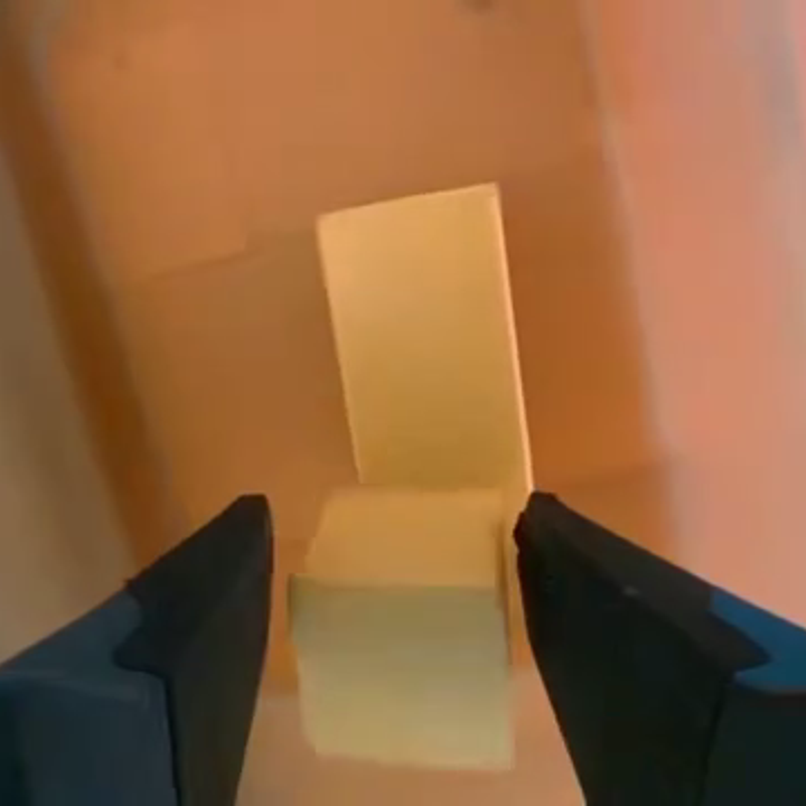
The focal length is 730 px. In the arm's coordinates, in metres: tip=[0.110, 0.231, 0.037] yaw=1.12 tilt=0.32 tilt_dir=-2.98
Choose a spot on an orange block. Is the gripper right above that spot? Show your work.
Orange block: at (399, 639)
Going straight down, the gripper lands at: (389, 537)
Offset right in the picture ≈ 0.003 m
Offset up in the picture ≈ -0.012 m
Picture right, in the arm's axes = (cos(yaw), sin(yaw)) = (cos(1.12), sin(1.12)) = (0.436, 0.900)
Picture up, in the arm's axes = (-sin(yaw), cos(yaw)) = (-0.900, 0.436)
Move = offset right · picture right + offset up · picture up = 0.003 · (0.436, 0.900) + (-0.012) · (-0.900, 0.436) = (0.012, -0.003) m
Target = tip + move = (0.110, 0.231) + (0.012, -0.003) = (0.122, 0.228) m
Distance to move = √(0.012² + (-0.003)²) = 0.012 m
Lined up (within 0.02 m)? 0.012 < 0.02, so yes
